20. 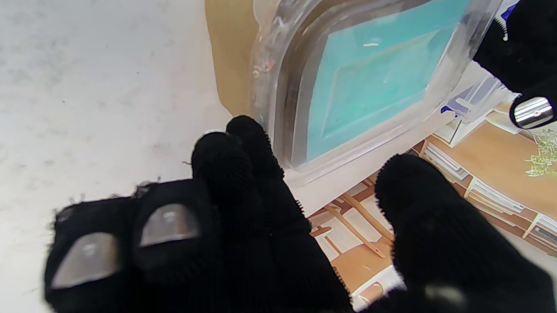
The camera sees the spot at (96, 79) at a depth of 0.12 m.
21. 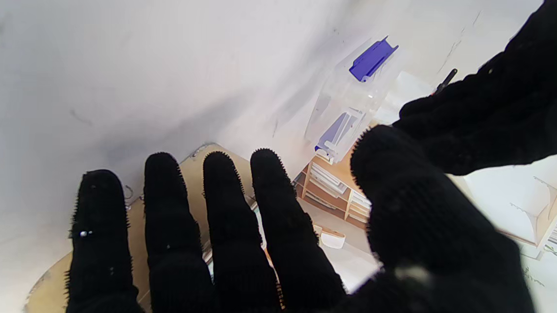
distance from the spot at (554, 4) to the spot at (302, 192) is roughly 0.56 m
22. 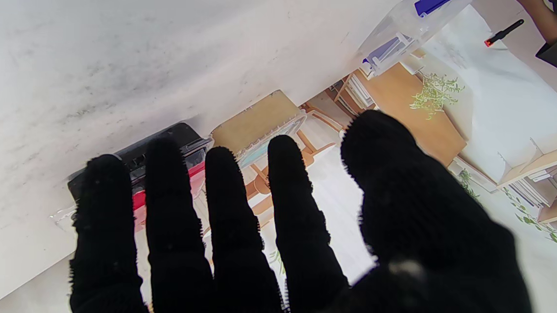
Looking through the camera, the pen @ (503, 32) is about 0.90 m away.
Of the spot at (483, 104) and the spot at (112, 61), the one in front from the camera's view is the spot at (112, 61).
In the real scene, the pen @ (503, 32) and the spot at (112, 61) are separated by 1.16 m, point to point.
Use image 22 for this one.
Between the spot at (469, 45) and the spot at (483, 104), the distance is 0.21 m.
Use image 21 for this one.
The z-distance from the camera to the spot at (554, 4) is 0.16 m.
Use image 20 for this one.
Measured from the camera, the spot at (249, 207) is 0.09 m away.
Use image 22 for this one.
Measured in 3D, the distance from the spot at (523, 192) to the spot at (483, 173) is 0.13 m.
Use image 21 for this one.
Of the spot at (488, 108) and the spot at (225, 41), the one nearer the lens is the spot at (225, 41).
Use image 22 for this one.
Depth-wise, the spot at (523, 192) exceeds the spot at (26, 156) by 0.67 m.
